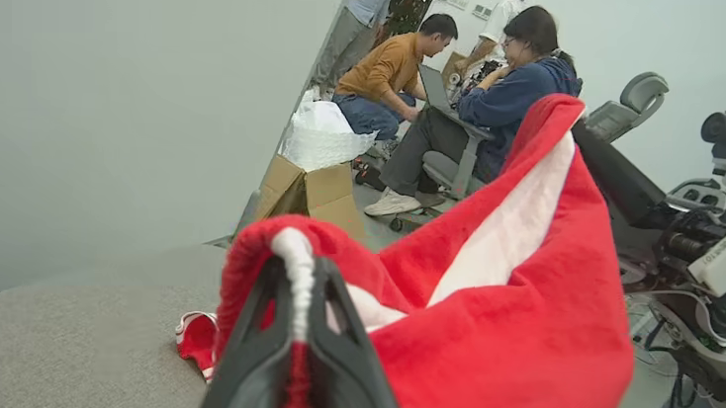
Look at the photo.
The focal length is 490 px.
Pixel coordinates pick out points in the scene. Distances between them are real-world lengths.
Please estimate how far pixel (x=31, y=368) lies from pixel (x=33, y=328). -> approximately 55 mm
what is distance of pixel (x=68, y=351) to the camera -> approximately 420 mm
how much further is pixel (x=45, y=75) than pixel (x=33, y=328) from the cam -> approximately 278 mm
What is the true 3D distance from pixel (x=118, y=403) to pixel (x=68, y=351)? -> approximately 77 mm
